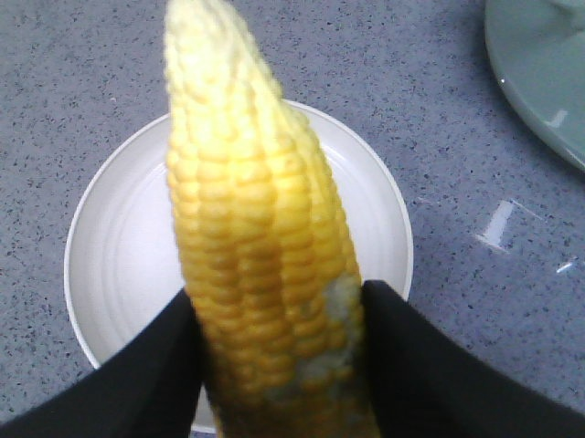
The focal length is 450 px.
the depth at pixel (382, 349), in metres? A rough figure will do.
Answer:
0.08
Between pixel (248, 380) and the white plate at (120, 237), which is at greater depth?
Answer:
white plate at (120, 237)
